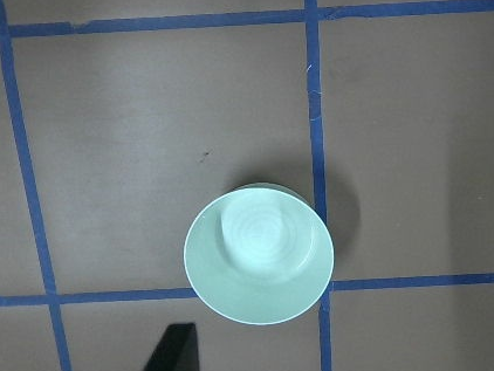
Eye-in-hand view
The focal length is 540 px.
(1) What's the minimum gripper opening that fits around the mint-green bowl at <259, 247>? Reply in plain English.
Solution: Maybe 116 mm.
